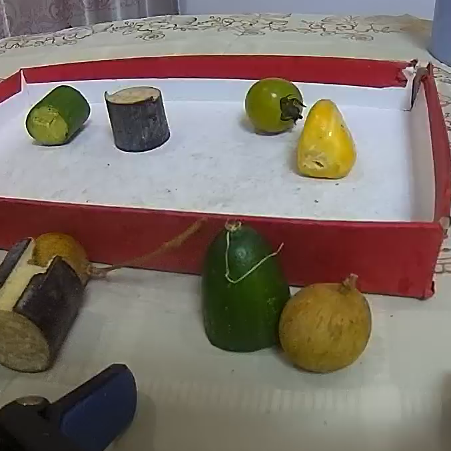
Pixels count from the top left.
1. In a horizontally flipped copy of this photo, which side of the dark green fruit located at (246, 290) would the yellow fruit located at (327, 146) be on: left or right?
left
2. A gripper starting at the camera moves straight at a fixed speed. Which of the dark green fruit located at (246, 290) or the yellow fruit located at (327, 146) takes less time to reach?
the dark green fruit
3. To separate the yellow fruit located at (327, 146) from the dark green fruit located at (246, 290) by inserting the gripper between them, on which side of the dark green fruit located at (246, 290) does it enter in the image, right or left?
right
